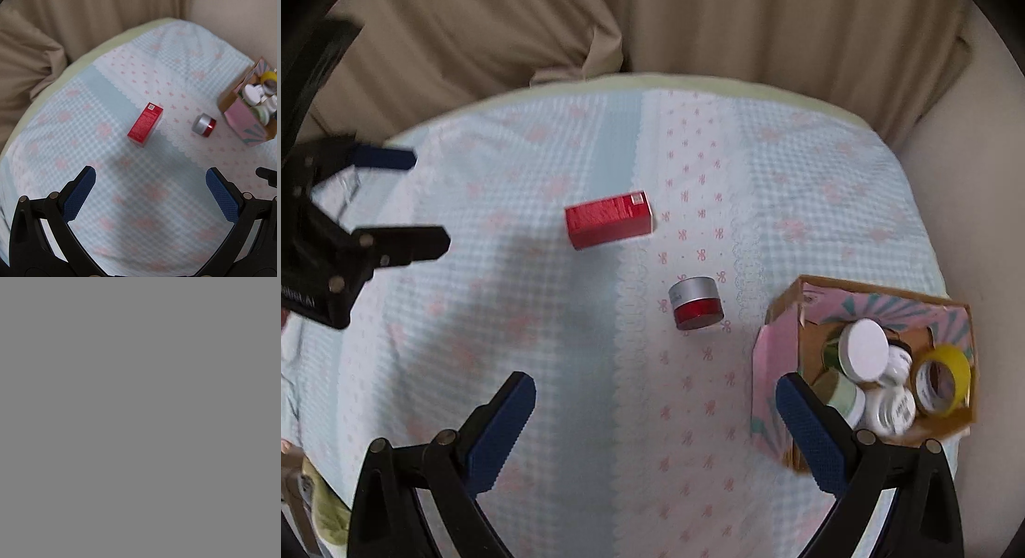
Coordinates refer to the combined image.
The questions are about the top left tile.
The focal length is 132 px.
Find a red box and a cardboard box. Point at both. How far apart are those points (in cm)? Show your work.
Red box: at (145, 125), depth ~ 30.9 cm
Cardboard box: at (243, 119), depth ~ 28.7 cm
Difference in the image plane ~ 25.5 cm
Depth difference = 30.9 - 28.7 = 2.2 cm
Straight-line distance = sqrt(difference in the image plane**2 + depth difference**2) = sqrt(25.5**2 + 2.2**2) = 25.6 cm
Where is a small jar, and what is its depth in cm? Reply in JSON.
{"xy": [204, 125], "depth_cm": 30.3}
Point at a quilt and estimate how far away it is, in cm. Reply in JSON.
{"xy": [151, 191], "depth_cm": 29.2}
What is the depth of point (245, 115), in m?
0.27
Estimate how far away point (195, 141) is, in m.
0.33
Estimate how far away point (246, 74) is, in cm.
29.4
